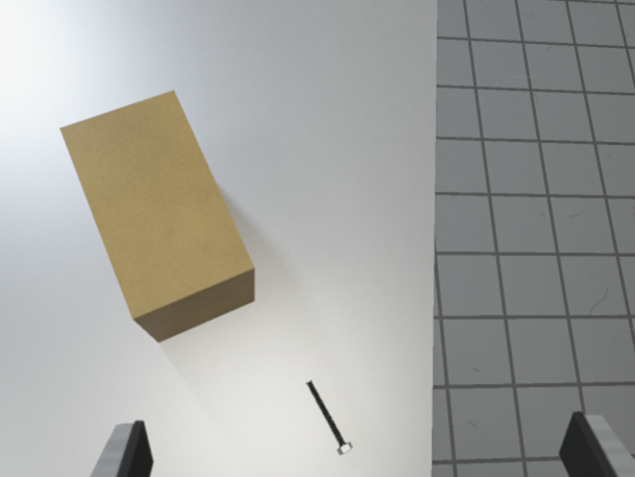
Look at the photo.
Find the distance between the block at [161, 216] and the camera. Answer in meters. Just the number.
0.165

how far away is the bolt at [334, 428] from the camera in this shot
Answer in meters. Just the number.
0.191

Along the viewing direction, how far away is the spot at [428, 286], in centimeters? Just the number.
21.4

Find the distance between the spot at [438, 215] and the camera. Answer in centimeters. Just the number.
22.4

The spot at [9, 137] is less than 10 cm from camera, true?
No

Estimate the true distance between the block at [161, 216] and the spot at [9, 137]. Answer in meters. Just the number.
0.093

